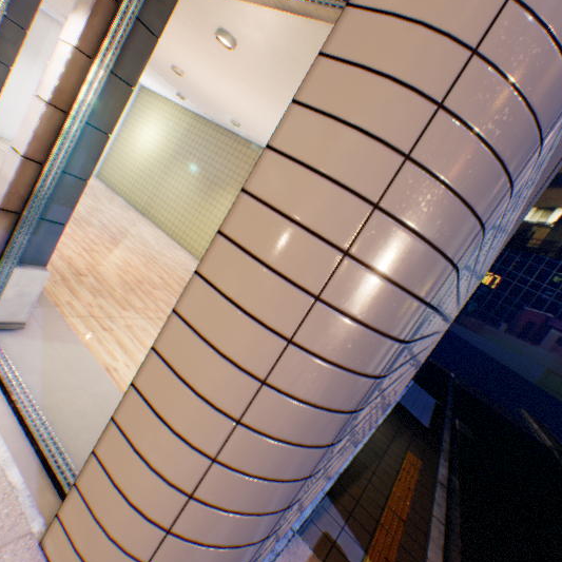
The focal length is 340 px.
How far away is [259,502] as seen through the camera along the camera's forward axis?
6.86 ft

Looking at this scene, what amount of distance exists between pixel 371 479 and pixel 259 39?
6.40 meters

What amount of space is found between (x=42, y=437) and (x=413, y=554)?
4.59m

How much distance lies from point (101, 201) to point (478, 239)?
12.7m

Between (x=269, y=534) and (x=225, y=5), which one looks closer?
(x=269, y=534)

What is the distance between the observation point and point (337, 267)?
1.74 meters

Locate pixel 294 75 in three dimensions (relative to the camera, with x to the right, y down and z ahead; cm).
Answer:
(18, -260, 427)

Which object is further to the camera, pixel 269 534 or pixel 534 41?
pixel 269 534

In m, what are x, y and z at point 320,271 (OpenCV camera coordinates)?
(0.21, -0.05, 1.76)

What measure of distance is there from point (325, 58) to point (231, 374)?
179 centimetres

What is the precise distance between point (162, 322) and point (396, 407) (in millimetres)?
6810

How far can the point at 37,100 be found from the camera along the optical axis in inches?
131

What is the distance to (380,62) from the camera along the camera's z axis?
1654mm

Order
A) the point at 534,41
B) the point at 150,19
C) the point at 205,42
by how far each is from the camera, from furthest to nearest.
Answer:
the point at 205,42
the point at 150,19
the point at 534,41

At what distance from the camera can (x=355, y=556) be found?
3.80 metres

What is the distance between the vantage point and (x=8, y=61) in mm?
5034

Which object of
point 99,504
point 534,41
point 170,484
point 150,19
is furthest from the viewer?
point 150,19

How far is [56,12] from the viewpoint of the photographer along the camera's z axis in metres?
9.92

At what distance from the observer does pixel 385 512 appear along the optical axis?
478 cm

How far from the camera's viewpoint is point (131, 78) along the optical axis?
363 centimetres

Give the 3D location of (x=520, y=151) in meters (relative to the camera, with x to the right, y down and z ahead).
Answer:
(1.30, -0.70, 1.78)

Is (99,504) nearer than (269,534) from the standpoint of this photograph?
Yes

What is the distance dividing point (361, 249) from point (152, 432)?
1625 millimetres
